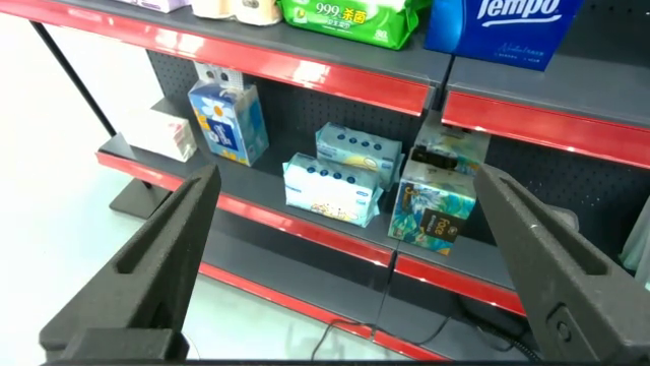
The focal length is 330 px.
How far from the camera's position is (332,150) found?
77.3cm

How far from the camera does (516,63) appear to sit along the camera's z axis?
43.0 cm

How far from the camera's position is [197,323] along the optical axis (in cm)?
106.6

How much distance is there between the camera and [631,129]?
35.5 centimetres

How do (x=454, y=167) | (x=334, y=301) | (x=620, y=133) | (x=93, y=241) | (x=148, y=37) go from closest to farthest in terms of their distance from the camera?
(x=620, y=133) < (x=148, y=37) < (x=454, y=167) < (x=334, y=301) < (x=93, y=241)

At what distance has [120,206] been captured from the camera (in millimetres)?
1383

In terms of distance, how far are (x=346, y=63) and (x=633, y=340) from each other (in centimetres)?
41.2

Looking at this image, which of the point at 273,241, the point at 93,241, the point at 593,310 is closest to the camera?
the point at 593,310

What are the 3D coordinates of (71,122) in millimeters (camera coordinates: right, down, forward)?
(-1350, -342, 1751)

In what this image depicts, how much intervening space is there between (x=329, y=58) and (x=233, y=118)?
14.76 inches

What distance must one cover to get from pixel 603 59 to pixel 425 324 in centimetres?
76.6

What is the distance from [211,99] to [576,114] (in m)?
0.654

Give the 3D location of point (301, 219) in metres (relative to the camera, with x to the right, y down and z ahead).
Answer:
(-0.055, 0.071, 0.740)

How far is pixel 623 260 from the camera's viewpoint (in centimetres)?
67.5

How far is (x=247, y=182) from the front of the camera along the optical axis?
814 mm

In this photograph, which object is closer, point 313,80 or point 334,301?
point 313,80

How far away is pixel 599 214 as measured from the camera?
748 mm

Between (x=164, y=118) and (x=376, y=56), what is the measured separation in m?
0.615

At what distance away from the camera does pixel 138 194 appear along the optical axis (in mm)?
1408

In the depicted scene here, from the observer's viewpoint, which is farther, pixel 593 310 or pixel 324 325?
pixel 324 325

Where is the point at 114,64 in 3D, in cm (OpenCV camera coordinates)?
(-104.4, -60.3, 162.7)

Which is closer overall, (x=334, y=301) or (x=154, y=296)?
(x=154, y=296)

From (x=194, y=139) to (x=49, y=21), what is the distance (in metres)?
0.365
